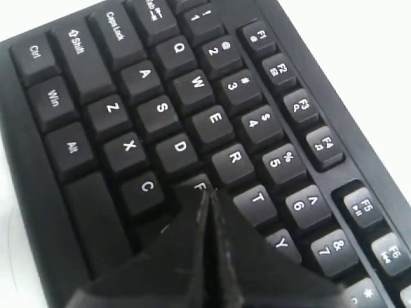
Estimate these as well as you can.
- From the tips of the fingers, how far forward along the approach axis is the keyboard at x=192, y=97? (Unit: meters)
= 0.035
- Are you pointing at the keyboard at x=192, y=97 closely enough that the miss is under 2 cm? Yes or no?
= No.
